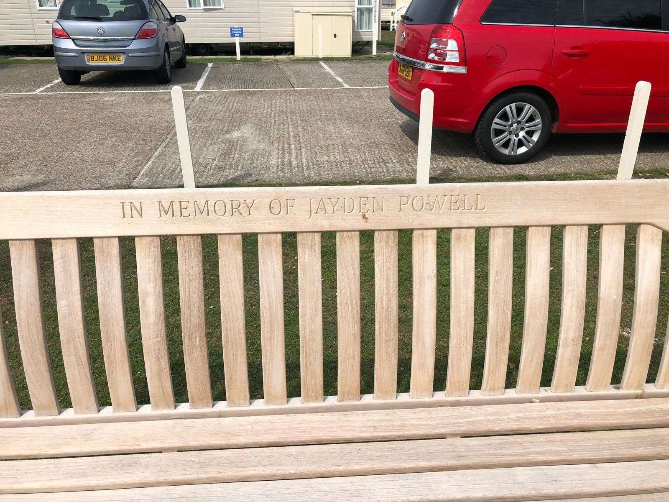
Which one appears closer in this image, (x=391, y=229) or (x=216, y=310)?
(x=391, y=229)

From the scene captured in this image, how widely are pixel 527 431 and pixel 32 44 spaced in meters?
19.7

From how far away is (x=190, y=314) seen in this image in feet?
6.17

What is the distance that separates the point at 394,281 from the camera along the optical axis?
1.92 metres

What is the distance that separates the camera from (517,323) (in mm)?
3654

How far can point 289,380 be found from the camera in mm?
3111

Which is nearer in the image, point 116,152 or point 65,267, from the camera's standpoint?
point 65,267

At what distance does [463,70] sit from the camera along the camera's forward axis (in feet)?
20.4

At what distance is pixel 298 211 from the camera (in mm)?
1820

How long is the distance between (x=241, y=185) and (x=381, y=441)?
437 cm

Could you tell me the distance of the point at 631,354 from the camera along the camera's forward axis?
2049 mm

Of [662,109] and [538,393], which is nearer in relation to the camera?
[538,393]

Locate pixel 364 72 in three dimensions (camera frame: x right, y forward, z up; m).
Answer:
(0.61, 13.60, 3.65)

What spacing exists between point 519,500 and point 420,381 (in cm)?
43

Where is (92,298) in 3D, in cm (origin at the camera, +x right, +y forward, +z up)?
(-145, 399, -28)

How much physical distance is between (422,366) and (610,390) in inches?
24.2

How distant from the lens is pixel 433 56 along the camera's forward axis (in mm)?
6277

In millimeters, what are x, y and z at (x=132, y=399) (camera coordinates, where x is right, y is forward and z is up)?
(-589, 1943, -433)

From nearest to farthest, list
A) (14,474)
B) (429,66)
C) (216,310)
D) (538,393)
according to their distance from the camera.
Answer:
(14,474)
(538,393)
(216,310)
(429,66)

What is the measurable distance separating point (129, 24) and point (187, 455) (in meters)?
10.5

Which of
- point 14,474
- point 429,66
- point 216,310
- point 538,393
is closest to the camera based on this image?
point 14,474

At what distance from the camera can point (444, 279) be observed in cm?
414

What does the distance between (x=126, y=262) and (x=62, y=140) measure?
161 inches
